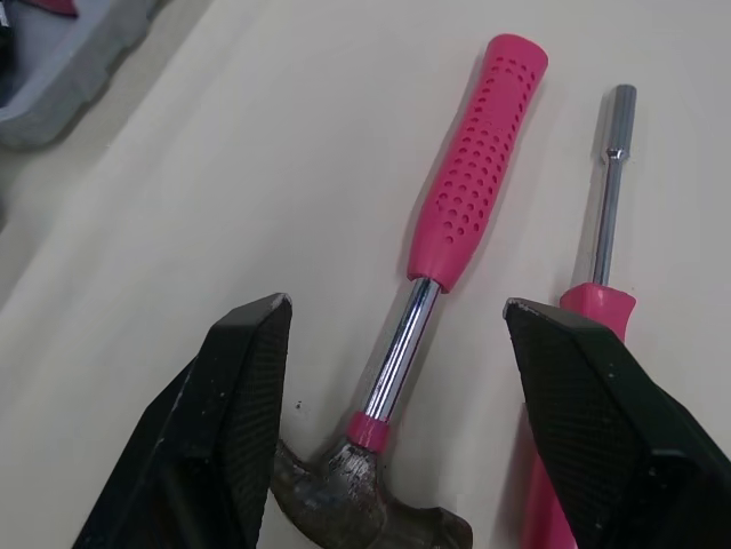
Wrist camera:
Let me know the depth of the hammer @ column 451, row 219.
~13.6 cm

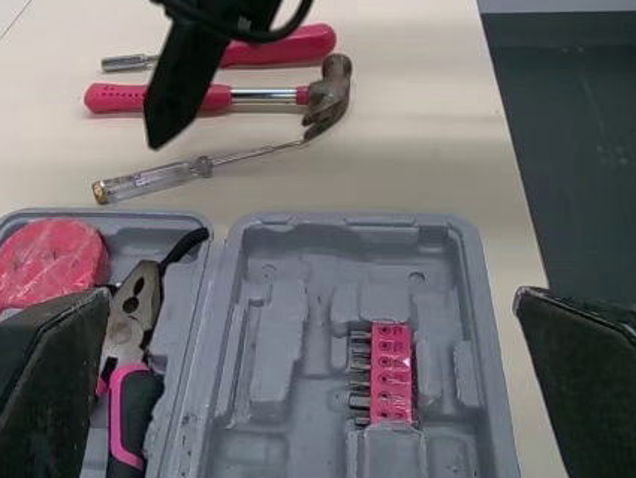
Let me know the depth of the pink-handled hammer @ column 234, row 95.
~38.0 cm

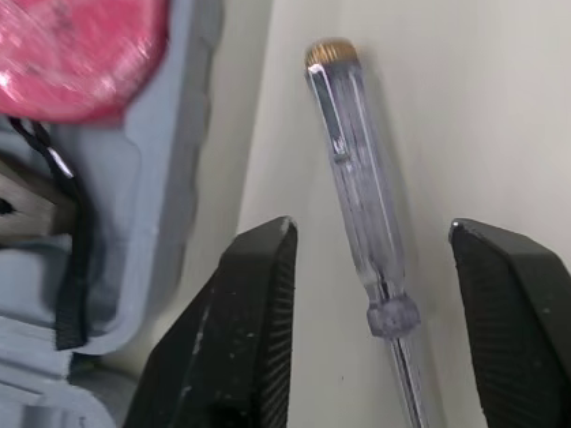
Let me know the depth of the point at column 113, row 138.
~14.4 cm

